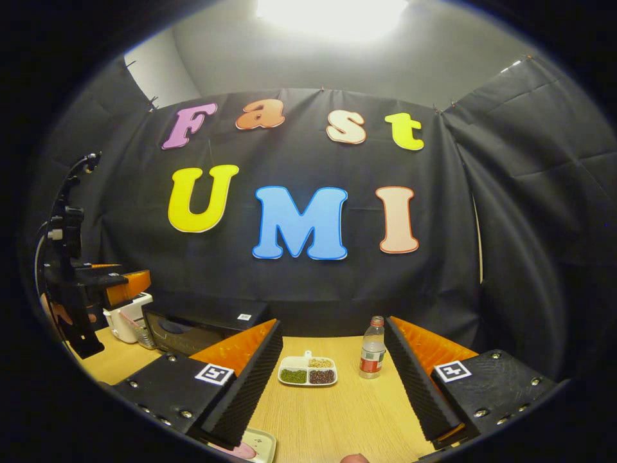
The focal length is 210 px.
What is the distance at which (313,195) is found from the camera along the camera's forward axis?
0.79 meters

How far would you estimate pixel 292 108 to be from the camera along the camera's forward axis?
0.93m

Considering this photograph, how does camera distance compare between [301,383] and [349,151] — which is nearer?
[301,383]

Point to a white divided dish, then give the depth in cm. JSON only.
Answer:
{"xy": [308, 372], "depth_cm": 43.2}

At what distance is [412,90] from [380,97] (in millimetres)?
495

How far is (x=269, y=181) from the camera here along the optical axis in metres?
0.80

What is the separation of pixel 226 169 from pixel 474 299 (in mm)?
1275

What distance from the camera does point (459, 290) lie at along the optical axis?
68.5 cm

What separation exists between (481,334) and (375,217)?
81.3cm

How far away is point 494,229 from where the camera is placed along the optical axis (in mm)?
614

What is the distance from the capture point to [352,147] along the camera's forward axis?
2.841 ft

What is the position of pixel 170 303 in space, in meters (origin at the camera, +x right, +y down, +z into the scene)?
(-0.421, 0.235, 0.481)

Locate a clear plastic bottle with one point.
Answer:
[372,356]

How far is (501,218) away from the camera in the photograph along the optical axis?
579mm

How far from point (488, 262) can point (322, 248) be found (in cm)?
73.7

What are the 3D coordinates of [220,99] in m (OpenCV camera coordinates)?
(-0.573, -0.920, 0.938)

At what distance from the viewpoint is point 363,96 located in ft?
3.27

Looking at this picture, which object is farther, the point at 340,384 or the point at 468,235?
the point at 468,235

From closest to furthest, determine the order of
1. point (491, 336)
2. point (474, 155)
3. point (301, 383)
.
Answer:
point (301, 383), point (491, 336), point (474, 155)

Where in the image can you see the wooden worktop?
(329, 411)
